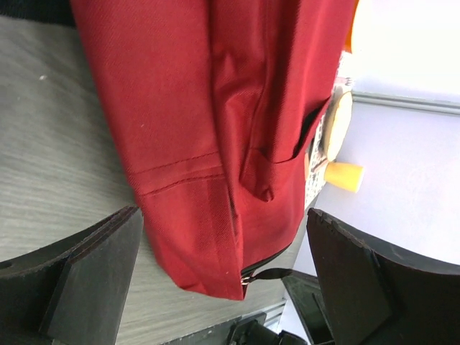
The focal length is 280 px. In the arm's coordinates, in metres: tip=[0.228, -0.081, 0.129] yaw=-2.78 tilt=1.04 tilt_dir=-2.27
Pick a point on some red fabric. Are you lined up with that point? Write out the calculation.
Red fabric: pixel (214, 88)
Spot straight below the gripper: (135, 176)
Offset right in the picture ≈ 0.049 m
Offset up in the picture ≈ 0.053 m
Picture right, in the arm's axes = (cos(yaw), sin(yaw)) = (cos(-2.78), sin(-2.78)) = (-0.935, -0.354)
Picture up, in the arm's axes = (-sin(yaw), cos(yaw)) = (0.354, -0.935)
Move = offset right × picture right + offset up × picture up = 0.049 × (-0.935, -0.354) + 0.053 × (0.354, -0.935) = (-0.027, -0.067) m
New position = tip + move = (0.228, -0.081) + (-0.027, -0.067) = (0.201, -0.148) m
Distance to move = √((-0.027)² + (-0.067)²) = 0.072 m
Lined up (within 0.02 m)? 0.072 ≥ 0.02, so no
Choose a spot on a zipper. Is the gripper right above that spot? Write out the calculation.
Zipper: pixel (251, 271)
Spot straight below the gripper: (135, 176)
Offset right in the picture ≈ 0.135 m
Offset up in the picture ≈ -0.182 m
Picture right, in the arm's axes = (cos(yaw), sin(yaw)) = (cos(-2.78), sin(-2.78)) = (-0.935, -0.354)
Picture up, in the arm's axes = (-sin(yaw), cos(yaw)) = (0.354, -0.935)
Move = offset right × picture right + offset up × picture up = 0.135 × (-0.935, -0.354) + (-0.182) × (0.354, -0.935) = (-0.191, 0.122) m
New position = tip + move = (0.228, -0.081) + (-0.191, 0.122) = (0.037, 0.041) m
Distance to move = √((-0.191)² + 0.122²) = 0.227 m
Lined up (within 0.02 m)? 0.227 ≥ 0.02, so no
